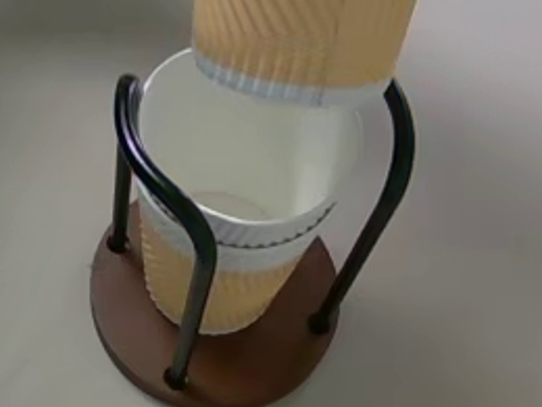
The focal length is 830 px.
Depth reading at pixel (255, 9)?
0.196m
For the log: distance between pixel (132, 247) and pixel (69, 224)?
0.031m
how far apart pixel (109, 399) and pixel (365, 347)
0.108m
